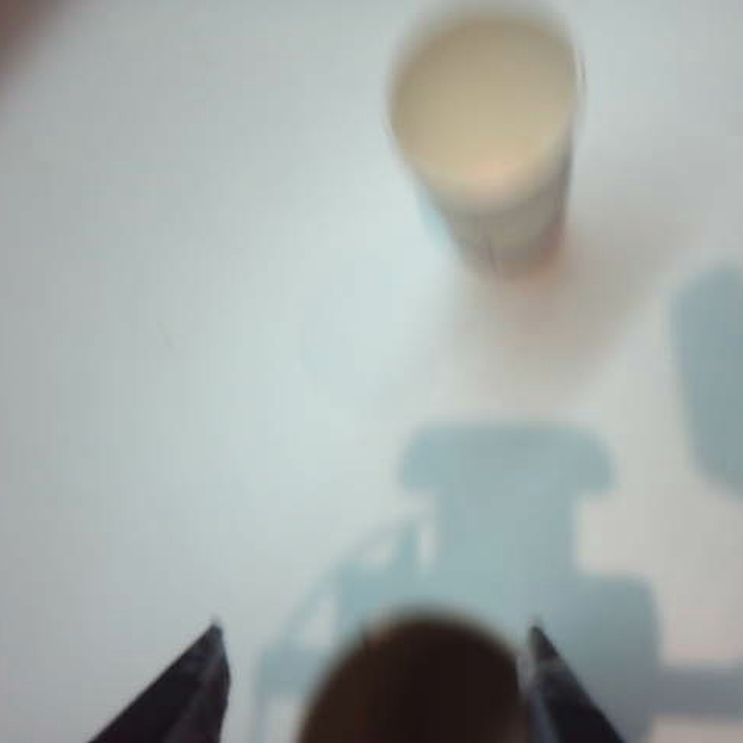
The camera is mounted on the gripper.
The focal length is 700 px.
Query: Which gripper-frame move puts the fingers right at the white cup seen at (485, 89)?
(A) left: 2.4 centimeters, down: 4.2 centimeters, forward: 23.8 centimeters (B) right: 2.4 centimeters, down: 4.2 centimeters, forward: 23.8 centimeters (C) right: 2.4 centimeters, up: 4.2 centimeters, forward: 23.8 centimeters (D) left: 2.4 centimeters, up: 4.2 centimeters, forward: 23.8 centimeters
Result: (C) right: 2.4 centimeters, up: 4.2 centimeters, forward: 23.8 centimeters
